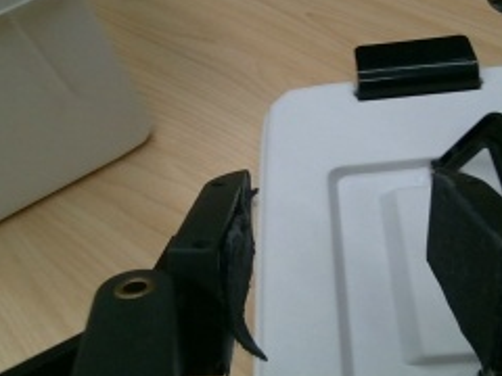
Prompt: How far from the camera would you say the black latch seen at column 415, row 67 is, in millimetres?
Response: 245mm

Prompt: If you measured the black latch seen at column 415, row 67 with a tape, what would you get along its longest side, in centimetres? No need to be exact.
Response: 6cm

